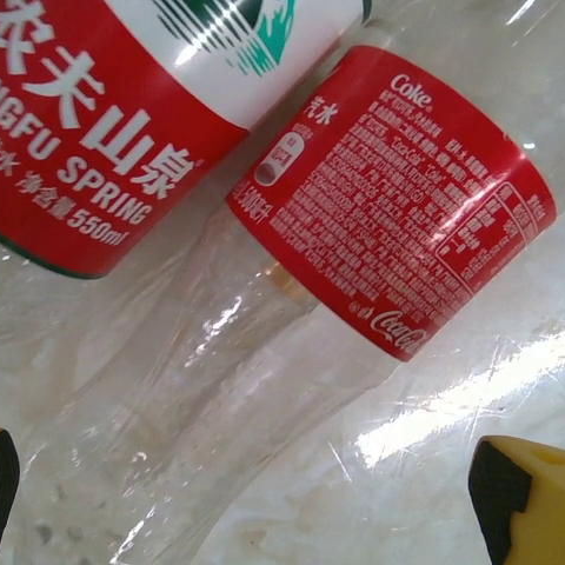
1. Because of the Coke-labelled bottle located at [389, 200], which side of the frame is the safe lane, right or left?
left
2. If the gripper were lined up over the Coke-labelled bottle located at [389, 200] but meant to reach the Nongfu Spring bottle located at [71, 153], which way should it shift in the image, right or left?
left
